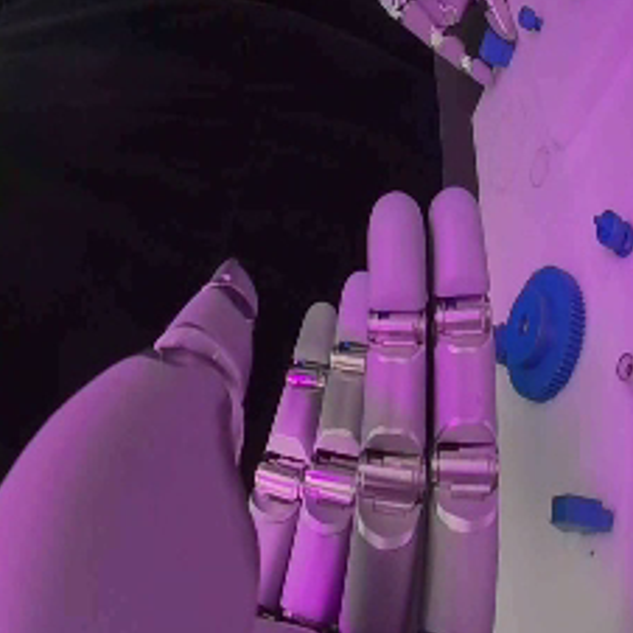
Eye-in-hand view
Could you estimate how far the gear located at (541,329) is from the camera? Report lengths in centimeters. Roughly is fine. 19 cm.
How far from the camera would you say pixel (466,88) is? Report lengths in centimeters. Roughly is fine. 40 cm.
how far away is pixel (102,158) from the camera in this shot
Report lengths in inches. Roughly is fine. 29 in.
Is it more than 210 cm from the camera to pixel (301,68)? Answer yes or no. No.
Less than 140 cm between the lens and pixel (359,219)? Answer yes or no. Yes.
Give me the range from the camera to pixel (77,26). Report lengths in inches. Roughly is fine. 36 in.
